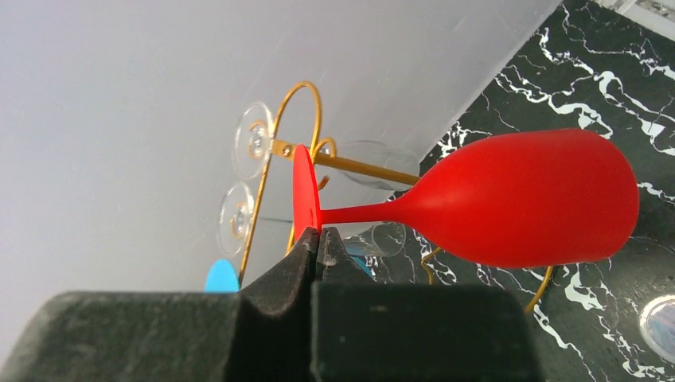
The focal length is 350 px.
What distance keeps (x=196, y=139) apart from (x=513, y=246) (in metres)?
0.39

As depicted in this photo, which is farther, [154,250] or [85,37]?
[154,250]

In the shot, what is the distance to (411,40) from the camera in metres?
0.43

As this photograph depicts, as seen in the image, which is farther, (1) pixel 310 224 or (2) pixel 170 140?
(2) pixel 170 140

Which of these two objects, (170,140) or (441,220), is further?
(170,140)

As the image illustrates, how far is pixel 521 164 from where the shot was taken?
6.71 inches

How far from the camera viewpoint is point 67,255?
0.51 metres

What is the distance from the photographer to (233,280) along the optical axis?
31.0cm

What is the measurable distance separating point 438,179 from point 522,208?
4.3cm

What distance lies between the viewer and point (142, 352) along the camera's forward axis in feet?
0.10

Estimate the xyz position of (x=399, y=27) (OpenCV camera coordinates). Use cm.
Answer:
(7.4, -19.9, 40.9)

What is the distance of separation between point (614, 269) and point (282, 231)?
472 millimetres

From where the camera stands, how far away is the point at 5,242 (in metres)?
0.46

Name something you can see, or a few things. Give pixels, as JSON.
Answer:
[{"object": "red plastic wine glass", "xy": [517, 199]}]

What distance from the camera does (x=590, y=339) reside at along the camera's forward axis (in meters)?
0.37

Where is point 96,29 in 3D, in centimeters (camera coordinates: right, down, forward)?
(-22.5, -15.4, 31.8)

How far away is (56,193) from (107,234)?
0.319 ft

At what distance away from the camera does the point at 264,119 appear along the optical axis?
292 millimetres
